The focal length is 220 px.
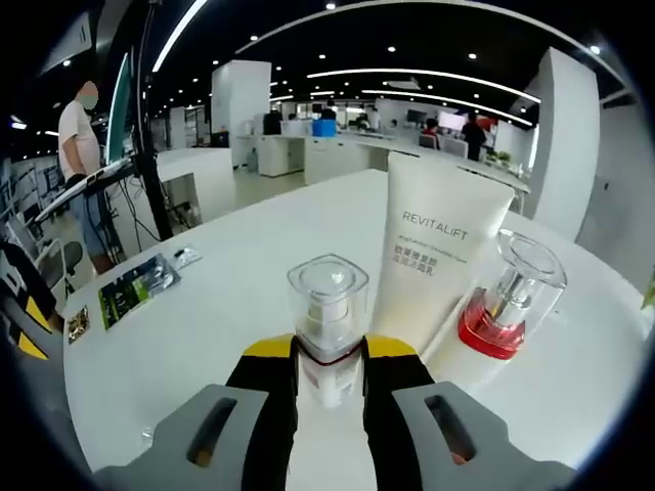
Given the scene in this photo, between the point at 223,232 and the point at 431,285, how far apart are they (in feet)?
1.312

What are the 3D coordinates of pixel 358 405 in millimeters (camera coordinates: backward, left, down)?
(-146, -26, 143)

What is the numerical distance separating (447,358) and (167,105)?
6.276 metres

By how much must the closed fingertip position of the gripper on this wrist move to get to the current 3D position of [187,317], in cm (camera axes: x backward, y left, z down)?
(-8.5, 18.5, 3.9)

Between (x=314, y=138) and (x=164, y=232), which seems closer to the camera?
(x=164, y=232)

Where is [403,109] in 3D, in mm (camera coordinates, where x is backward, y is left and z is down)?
(-4503, -1884, -3309)

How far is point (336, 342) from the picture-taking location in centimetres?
8.8

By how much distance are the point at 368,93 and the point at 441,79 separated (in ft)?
6.765

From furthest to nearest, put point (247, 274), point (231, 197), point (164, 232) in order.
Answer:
1. point (231, 197)
2. point (164, 232)
3. point (247, 274)

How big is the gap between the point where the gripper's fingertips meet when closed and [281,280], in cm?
17.7

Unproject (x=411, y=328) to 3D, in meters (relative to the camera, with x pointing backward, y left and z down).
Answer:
(-0.111, -0.048, 0.051)

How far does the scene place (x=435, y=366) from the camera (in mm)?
99

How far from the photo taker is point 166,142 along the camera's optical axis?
3.749 metres

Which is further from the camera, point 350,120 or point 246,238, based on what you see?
point 350,120

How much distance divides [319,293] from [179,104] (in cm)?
615.4

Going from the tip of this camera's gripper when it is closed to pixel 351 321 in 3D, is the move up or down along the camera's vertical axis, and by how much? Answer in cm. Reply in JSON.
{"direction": "up", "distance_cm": 2.1}

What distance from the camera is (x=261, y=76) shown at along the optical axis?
342.8 centimetres

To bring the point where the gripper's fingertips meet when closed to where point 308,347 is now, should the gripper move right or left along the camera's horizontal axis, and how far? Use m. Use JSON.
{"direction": "left", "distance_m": 0.021}

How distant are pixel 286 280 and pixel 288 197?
334mm

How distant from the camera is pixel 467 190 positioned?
0.076 meters

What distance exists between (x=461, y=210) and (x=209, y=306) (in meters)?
0.276

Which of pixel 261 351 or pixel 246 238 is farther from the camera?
pixel 246 238

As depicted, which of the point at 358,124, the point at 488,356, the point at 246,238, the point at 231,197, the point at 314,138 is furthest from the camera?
the point at 358,124

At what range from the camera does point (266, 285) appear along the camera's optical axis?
0.276 m

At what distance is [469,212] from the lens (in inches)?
3.06

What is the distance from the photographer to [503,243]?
71 mm

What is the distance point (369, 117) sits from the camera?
4789 millimetres
